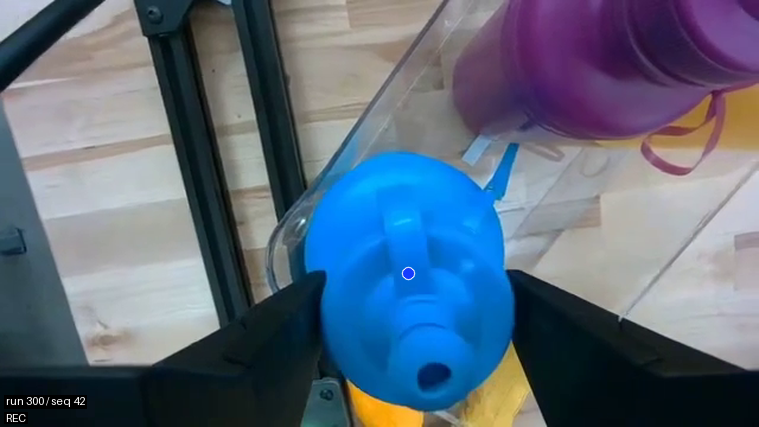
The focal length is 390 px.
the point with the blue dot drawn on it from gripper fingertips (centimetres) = 3
